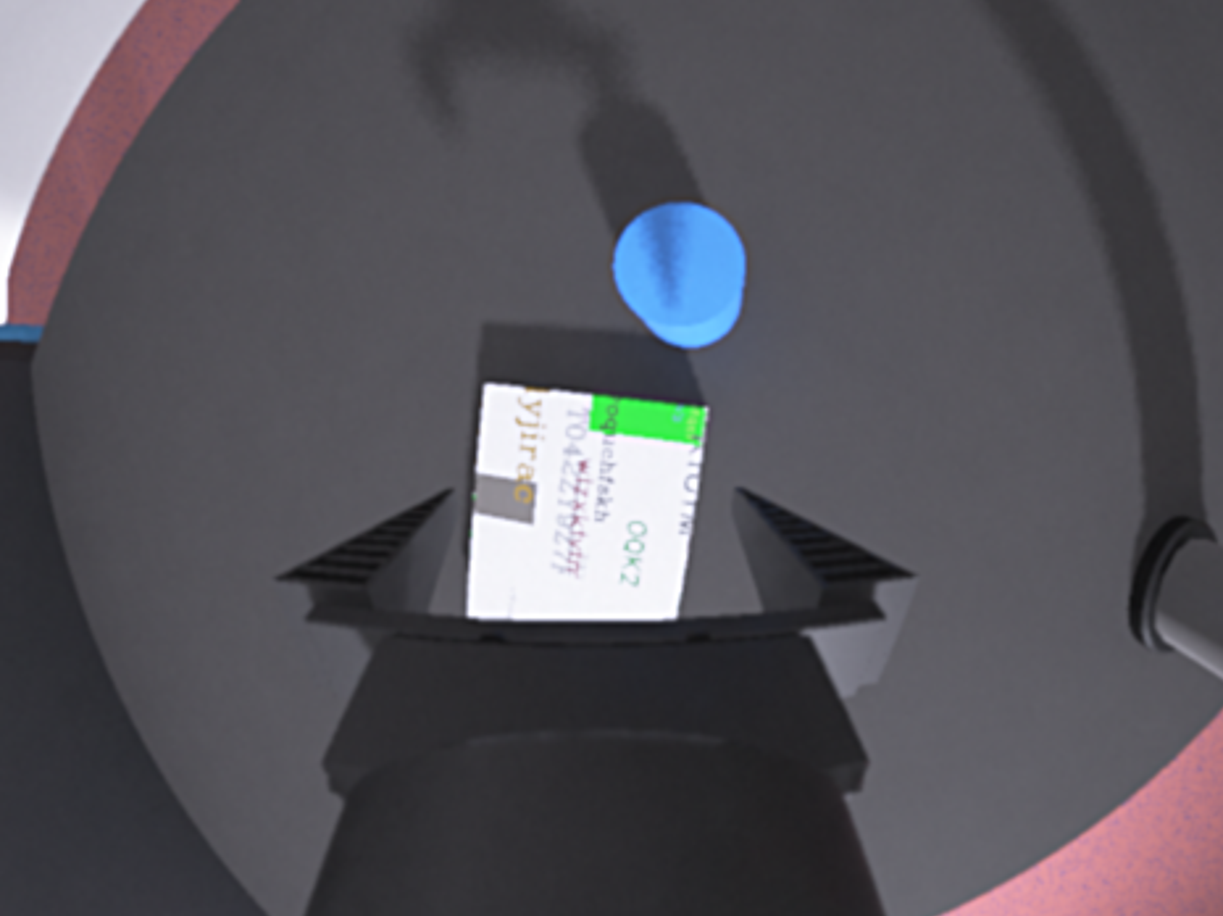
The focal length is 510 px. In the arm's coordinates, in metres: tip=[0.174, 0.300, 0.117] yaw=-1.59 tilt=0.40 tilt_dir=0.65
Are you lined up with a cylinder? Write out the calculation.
Cylinder: at (682, 272)
Where the gripper would land: (644, 467)
Error right in the picture ≈ 0.021 m
Error up in the picture ≈ 0.080 m
Picture right, in the arm's axes = (cos(yaw), sin(yaw)) = (cos(-1.59), sin(-1.59)) = (-0.019, -1.000)
Picture up, in the arm's axes = (-sin(yaw), cos(yaw)) = (1.000, -0.019)
Move = error right * picture right + error up * picture up = 0.021 * (-0.019, -1.000) + 0.080 * (1.000, -0.019) = (0.080, -0.023) m
Goal = tip + move = (0.174, 0.300) + (0.080, -0.023) = (0.254, 0.277) m
Length of the move = sqrt(0.080^2 + (-0.023)^2) = 0.083 m
Lined up (within 0.02 m)? 0.083 >= 0.02, so no
